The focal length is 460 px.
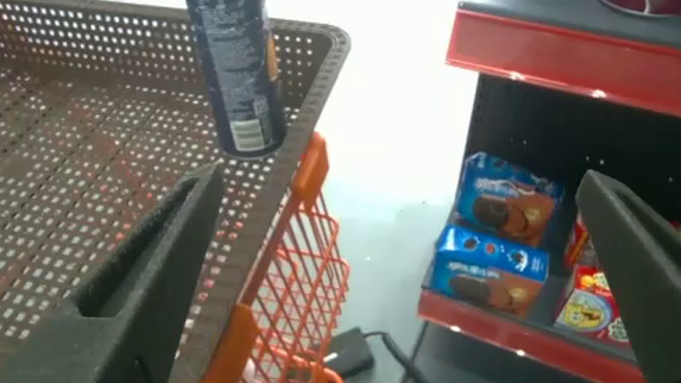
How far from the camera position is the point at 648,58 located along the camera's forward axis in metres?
0.31

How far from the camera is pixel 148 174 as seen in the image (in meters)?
0.43

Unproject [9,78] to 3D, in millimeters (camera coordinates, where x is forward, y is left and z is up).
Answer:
(524, 366, 124)

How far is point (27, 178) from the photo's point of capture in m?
0.43

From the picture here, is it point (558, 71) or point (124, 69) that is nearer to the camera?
point (558, 71)

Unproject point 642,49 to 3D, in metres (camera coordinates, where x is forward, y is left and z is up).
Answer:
(0.308, -0.210, 0.099)

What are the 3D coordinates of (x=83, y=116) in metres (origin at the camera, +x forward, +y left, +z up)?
(0.483, 0.264, 0.076)

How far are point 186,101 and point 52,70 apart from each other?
0.16 m

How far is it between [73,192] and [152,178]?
69 mm

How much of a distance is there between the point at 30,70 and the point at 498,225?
608 millimetres

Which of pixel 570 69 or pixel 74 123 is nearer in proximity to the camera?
pixel 570 69

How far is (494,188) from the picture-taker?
62.8 cm

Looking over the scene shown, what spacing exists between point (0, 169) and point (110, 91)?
0.431ft

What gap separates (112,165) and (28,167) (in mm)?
78

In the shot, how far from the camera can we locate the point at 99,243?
15.08 inches

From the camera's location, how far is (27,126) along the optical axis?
1.558 feet

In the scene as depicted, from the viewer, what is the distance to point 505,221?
625 mm

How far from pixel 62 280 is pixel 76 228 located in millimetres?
49

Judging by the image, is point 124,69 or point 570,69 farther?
point 124,69

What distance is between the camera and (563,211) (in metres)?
0.65

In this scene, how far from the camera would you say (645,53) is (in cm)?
30.9
